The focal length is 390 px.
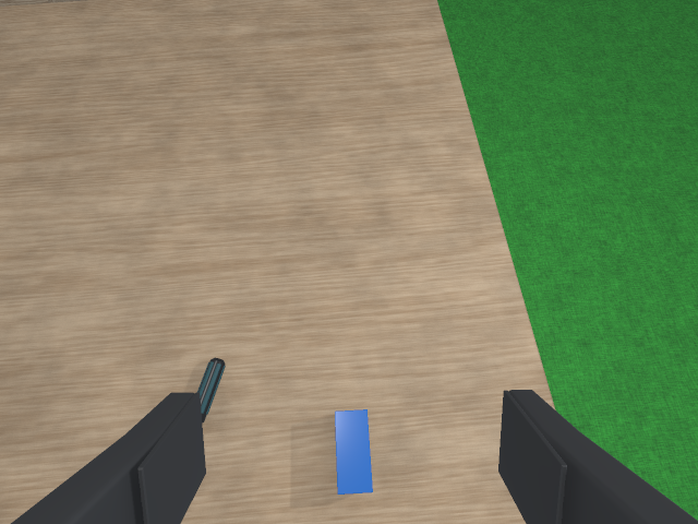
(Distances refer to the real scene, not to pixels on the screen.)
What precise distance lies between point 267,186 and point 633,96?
198.0cm

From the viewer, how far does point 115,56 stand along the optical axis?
59.4cm

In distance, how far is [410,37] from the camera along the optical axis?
23.59 inches

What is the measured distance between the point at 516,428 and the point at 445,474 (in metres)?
0.30

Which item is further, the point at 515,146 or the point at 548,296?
the point at 515,146

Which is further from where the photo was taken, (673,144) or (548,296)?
(673,144)

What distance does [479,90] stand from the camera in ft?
5.88

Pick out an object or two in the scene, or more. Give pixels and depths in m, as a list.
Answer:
- block (352, 452): 0.330 m
- screwdriver (209, 384): 0.374 m

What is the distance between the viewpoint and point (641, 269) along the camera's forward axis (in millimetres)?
1407

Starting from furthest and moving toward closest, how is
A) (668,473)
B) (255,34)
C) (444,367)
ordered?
(668,473), (255,34), (444,367)

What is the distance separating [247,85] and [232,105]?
4.1 cm

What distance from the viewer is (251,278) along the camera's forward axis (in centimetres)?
43.6

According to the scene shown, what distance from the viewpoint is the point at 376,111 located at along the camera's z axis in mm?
537

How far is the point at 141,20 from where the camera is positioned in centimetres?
62.9

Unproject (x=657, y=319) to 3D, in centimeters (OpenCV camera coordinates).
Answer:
(104.5, 19.4, 132.9)

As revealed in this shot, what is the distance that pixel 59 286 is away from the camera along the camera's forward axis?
0.44 metres

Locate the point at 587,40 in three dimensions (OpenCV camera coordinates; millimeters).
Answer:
(1165, -1080, 1917)

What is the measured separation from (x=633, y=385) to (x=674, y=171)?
3.038 ft
